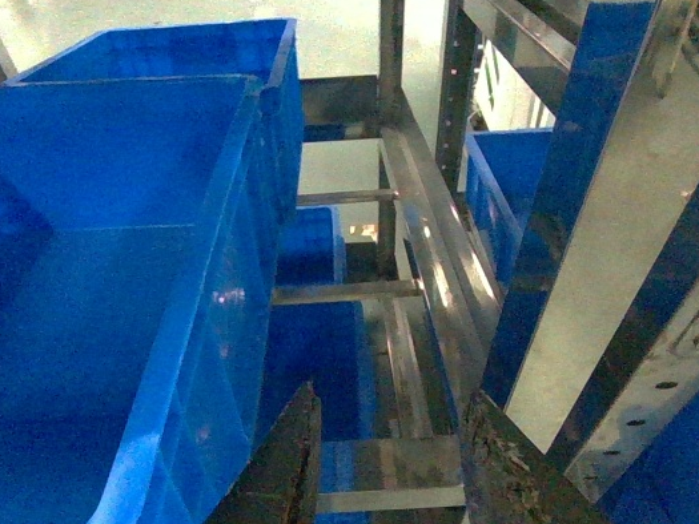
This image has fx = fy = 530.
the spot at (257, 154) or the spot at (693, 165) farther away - the spot at (257, 154)
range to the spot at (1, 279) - 52.3 cm
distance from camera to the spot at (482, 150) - 115.4 cm
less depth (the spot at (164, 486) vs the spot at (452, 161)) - the spot at (164, 486)
